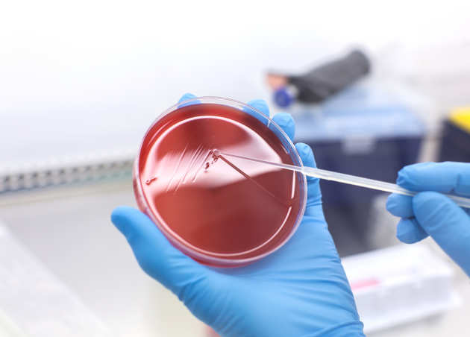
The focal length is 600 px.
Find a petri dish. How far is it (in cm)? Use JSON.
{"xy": [219, 183], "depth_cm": 32.9}
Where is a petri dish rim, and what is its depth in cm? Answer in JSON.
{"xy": [180, 241], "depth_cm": 30.2}
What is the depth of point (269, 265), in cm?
32.9
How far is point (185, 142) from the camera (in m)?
0.327
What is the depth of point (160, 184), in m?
0.313
